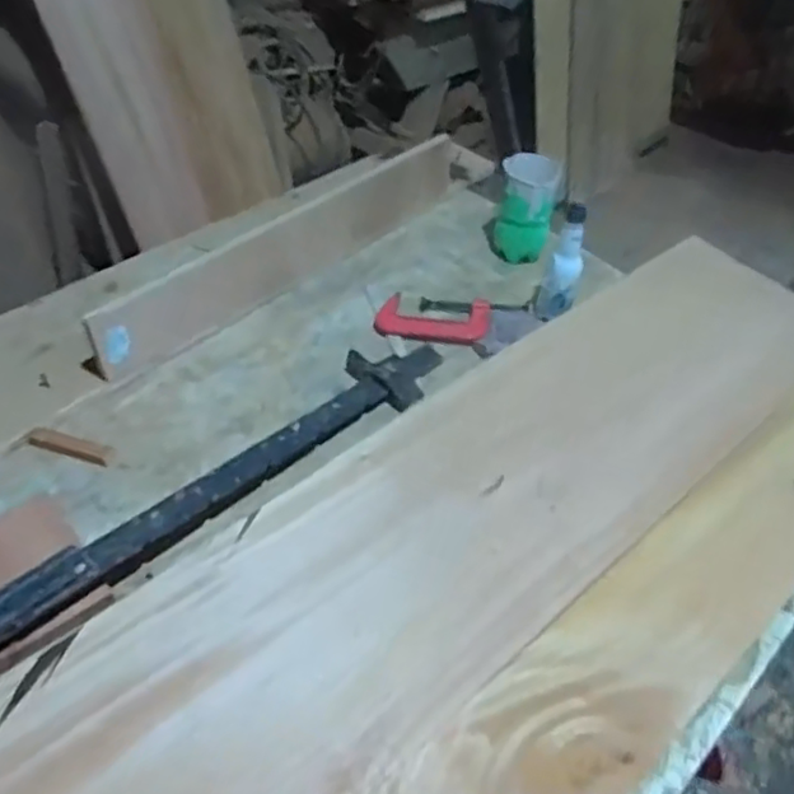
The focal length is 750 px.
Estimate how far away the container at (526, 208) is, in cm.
122.5
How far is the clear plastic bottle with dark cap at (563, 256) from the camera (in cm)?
108.6
